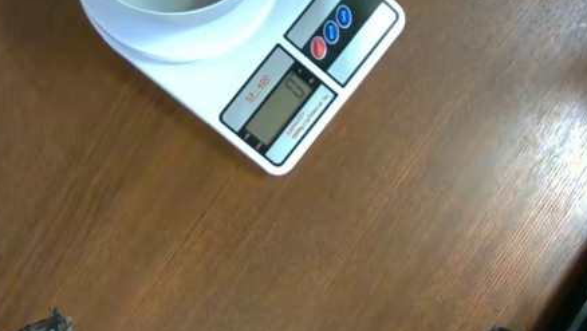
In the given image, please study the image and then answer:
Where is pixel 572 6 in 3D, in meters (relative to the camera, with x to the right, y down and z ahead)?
(0.215, -0.122, 0.346)

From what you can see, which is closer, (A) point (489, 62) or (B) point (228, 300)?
(B) point (228, 300)

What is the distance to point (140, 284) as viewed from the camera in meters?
0.310

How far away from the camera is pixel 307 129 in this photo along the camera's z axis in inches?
12.25

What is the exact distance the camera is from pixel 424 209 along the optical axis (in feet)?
1.071

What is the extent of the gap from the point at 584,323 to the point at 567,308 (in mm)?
14

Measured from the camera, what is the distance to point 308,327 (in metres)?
0.314

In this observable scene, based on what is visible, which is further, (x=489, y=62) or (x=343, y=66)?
(x=489, y=62)

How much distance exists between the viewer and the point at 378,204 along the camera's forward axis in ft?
1.065

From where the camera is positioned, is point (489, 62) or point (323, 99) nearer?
point (323, 99)

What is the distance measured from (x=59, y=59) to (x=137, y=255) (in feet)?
0.513

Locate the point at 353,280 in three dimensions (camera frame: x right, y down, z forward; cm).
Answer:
(4.4, 8.5, 31.9)

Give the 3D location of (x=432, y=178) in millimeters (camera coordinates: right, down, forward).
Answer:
(104, 10, 329)

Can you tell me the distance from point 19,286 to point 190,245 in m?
0.129

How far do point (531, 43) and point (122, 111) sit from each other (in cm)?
31.4

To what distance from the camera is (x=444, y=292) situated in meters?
0.322

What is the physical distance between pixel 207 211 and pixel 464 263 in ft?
0.642

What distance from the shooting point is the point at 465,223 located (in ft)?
1.074

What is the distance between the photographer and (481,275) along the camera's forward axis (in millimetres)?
325

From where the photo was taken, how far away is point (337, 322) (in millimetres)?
315

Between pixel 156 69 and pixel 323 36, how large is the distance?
4.67 inches
